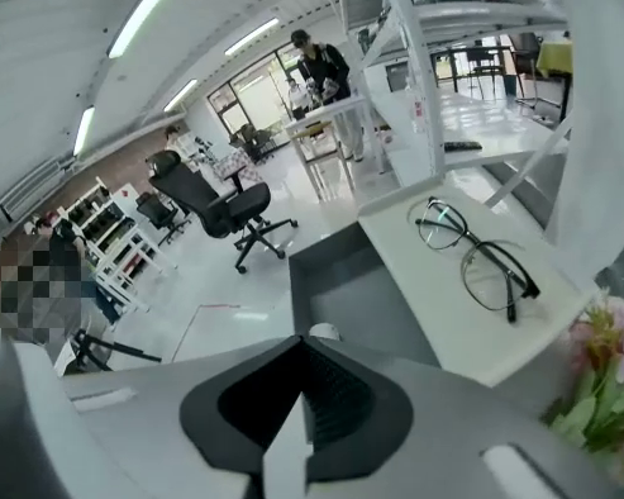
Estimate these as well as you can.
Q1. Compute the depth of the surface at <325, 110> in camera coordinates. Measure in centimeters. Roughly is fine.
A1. 150 centimeters.

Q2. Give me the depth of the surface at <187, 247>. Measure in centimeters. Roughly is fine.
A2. 273 centimeters.

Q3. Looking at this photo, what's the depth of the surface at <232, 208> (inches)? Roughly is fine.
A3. 55 inches.

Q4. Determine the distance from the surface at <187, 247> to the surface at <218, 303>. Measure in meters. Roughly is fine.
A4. 1.76 meters.

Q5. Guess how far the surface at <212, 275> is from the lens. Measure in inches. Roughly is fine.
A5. 73 inches.

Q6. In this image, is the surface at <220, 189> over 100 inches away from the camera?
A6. Yes.

